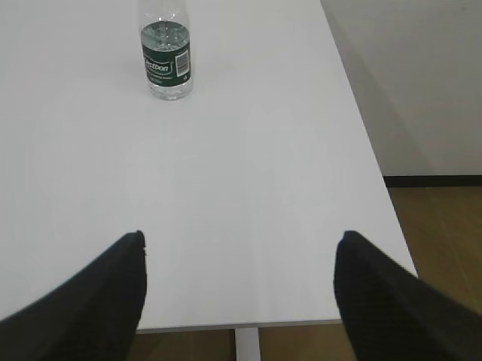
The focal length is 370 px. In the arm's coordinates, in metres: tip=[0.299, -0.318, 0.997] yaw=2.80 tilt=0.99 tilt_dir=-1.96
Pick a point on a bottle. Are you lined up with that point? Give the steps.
Bottle: at (166, 51)
Where the gripper would land, going straight down: (218, 339)
Offset right in the image ≈ -0.062 m
Offset up in the image ≈ 0.287 m
Image right, in the arm's axes = (cos(yaw), sin(yaw)) = (cos(2.80), sin(2.80)) = (-0.942, 0.335)
Image up, in the arm's axes = (-sin(yaw), cos(yaw)) = (-0.335, -0.942)
Move = offset right × image right + offset up × image up = -0.062 × (-0.942, 0.335) + 0.287 × (-0.335, -0.942) = (-0.038, -0.291) m
New position = tip + move = (0.299, -0.318) + (-0.038, -0.291) = (0.261, -0.609) m
Distance to move = √((-0.038)² + (-0.291)²) = 0.293 m
Lined up (within 0.02 m)? 0.293 ≥ 0.02, so no
